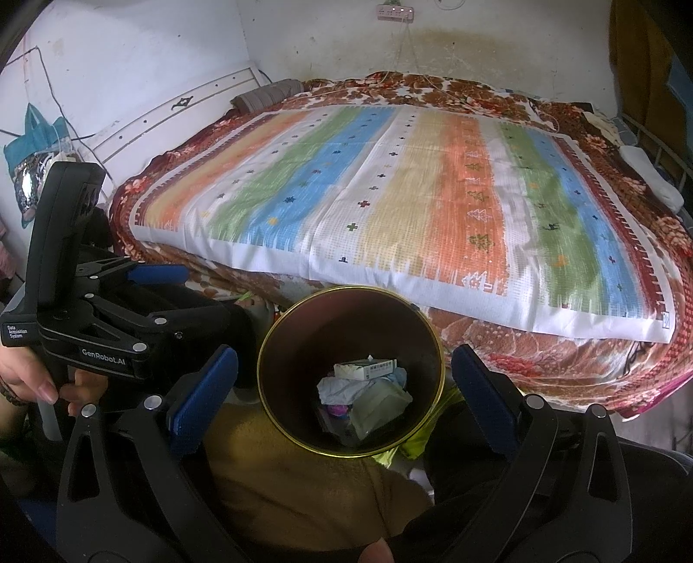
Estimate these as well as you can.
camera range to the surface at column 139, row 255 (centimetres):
71.5
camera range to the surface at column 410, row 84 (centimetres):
103.8
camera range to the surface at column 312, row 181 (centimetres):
52.6
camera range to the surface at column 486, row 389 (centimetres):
8.1
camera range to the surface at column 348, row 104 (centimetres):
98.1
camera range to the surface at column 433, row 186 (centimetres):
47.2
